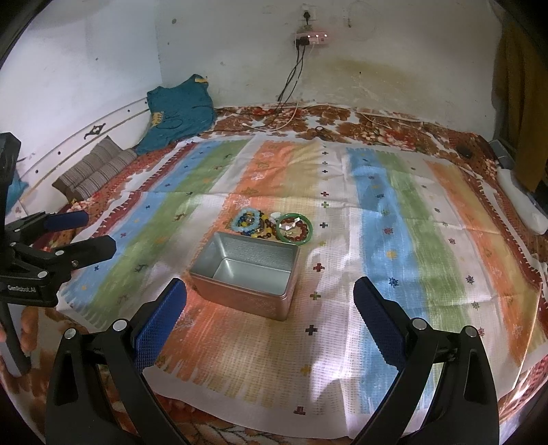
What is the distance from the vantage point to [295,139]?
778mm

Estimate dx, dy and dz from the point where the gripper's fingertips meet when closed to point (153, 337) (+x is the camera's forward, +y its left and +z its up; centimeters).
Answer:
(-5.9, 5.3, -1.2)

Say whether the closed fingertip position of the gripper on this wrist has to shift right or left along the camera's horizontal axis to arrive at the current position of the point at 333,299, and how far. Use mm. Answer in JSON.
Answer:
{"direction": "right", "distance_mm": 88}

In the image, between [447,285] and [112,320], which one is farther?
[447,285]

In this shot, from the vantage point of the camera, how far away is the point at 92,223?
0.462m

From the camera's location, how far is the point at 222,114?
1.027 m

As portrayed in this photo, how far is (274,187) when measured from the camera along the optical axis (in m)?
0.539

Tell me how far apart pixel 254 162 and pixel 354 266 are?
1.480 feet

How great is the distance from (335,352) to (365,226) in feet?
0.879

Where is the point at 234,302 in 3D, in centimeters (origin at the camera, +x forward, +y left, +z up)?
(28.2, 5.5, -11.1)

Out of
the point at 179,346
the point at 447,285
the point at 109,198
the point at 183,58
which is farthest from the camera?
the point at 183,58

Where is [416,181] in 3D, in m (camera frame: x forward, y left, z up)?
(0.546, -0.451, 0.133)

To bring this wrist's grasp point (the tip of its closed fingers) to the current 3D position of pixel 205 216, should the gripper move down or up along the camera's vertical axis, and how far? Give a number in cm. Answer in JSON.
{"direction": "up", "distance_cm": 5.4}

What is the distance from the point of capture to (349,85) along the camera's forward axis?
85.6 centimetres

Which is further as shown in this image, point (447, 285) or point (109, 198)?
point (109, 198)

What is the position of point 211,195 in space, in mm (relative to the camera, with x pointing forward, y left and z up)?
(502, 152, 71)

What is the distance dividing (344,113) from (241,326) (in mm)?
1013

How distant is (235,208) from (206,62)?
1067mm

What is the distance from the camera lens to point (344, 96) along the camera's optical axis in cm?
90.5

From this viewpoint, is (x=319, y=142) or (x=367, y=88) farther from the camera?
(x=367, y=88)

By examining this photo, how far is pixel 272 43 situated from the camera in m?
0.788

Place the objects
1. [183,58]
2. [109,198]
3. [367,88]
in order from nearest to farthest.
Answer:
[109,198] → [367,88] → [183,58]

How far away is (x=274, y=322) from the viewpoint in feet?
0.913

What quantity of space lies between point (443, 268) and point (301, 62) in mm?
1066

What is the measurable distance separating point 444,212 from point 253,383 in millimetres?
590

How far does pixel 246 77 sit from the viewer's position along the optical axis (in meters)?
0.963

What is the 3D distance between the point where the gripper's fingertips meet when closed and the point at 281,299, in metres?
0.123
